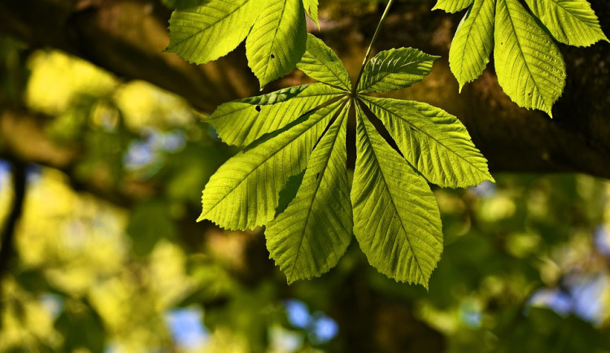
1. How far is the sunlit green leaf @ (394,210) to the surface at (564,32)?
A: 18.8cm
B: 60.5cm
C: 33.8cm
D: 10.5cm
A
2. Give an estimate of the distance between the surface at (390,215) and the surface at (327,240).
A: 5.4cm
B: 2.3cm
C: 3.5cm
A
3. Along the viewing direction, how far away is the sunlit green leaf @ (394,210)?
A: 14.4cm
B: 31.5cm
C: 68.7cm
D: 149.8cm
C
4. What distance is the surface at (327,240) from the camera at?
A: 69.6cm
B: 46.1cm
A
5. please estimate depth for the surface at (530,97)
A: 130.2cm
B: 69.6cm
B
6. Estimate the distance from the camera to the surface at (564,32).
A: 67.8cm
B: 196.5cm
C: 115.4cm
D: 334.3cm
A
